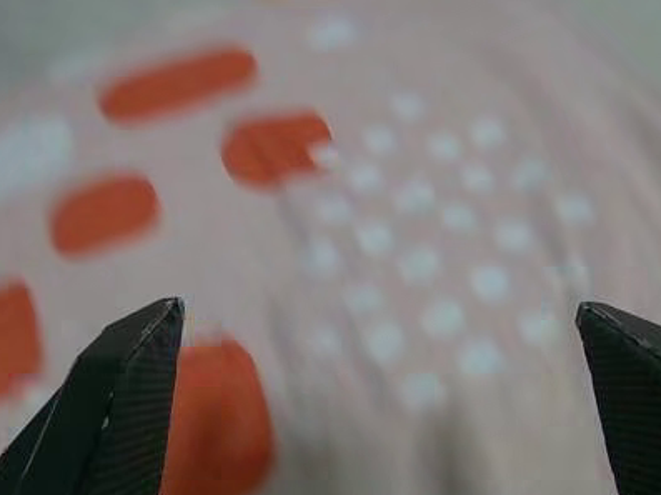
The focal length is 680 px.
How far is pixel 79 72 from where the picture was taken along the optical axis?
0.327 meters

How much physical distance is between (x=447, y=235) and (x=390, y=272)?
2.5 centimetres

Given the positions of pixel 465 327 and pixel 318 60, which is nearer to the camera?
pixel 465 327

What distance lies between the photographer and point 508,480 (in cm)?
22.6

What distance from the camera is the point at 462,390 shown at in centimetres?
22.7

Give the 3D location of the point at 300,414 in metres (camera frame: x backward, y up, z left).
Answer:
(-0.224, -0.055, 0.010)

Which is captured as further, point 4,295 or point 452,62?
point 452,62

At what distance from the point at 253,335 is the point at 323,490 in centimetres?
5.6

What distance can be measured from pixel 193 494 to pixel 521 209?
151 mm

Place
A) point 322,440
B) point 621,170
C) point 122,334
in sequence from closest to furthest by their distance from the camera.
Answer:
1. point 122,334
2. point 322,440
3. point 621,170

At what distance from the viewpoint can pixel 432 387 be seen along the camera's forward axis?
22.7cm

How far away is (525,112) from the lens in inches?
10.68

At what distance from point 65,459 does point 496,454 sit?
0.182m

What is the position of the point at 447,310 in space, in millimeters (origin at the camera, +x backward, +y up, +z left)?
(-234, -22, -41)

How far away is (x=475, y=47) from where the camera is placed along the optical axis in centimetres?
29.9

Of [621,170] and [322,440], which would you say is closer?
[322,440]

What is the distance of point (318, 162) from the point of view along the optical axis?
0.867 ft

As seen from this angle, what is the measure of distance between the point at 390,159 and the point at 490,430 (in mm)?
107

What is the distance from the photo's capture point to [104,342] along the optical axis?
91mm

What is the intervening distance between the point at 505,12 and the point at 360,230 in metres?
0.148

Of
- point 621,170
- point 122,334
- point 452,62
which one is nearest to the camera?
point 122,334

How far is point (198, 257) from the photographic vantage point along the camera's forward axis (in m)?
0.247

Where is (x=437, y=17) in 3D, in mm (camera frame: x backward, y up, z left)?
(-319, 111, -51)
